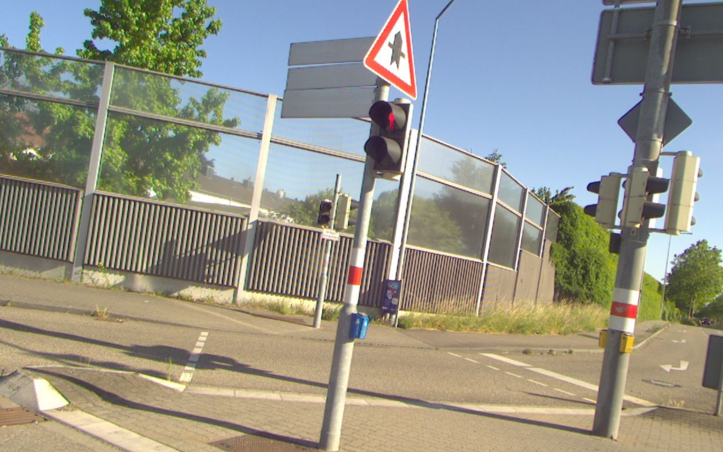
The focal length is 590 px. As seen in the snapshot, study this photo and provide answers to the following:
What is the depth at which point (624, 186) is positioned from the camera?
282 inches

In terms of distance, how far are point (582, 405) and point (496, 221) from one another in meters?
11.9

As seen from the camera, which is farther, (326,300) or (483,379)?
(326,300)

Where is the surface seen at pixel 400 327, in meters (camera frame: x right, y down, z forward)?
(1.06, 2.64, 15.80)

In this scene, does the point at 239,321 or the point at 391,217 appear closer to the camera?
the point at 239,321

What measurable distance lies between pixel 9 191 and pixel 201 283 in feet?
16.9

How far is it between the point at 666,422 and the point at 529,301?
57.2 ft

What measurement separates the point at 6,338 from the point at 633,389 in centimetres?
1050

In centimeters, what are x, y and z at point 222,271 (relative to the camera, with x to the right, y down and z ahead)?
(-350, 114, 1523)

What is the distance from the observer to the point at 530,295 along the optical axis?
2484cm

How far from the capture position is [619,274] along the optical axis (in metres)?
36.7

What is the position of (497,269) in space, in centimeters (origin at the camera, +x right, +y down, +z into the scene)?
(471, 146, 2019)

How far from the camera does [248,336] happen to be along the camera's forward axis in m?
11.7

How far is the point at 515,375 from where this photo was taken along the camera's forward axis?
10711 millimetres

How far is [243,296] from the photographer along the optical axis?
15.3 m

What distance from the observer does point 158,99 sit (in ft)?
62.3

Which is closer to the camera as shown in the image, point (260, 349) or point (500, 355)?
point (260, 349)

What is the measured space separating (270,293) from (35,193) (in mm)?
6220

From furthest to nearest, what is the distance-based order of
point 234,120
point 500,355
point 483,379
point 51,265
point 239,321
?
point 234,120, point 51,265, point 500,355, point 239,321, point 483,379

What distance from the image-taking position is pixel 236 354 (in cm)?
934

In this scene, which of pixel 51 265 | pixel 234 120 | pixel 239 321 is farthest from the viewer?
pixel 234 120

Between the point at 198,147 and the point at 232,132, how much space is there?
297cm

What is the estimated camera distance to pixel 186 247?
15156 mm
